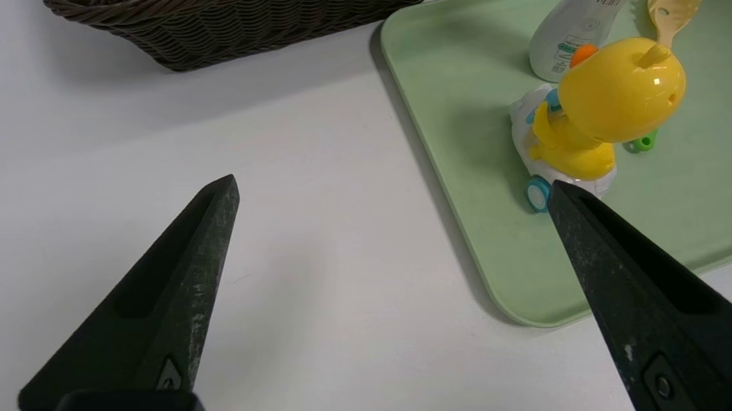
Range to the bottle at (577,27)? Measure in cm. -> around 28.2 centimeters
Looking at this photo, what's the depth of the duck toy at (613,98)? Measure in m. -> around 0.205 meters
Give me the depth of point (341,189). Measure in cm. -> around 29.9 centimeters
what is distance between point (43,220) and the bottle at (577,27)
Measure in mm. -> around 389 millimeters
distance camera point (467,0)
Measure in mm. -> around 358 millimeters
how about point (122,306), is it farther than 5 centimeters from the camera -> yes
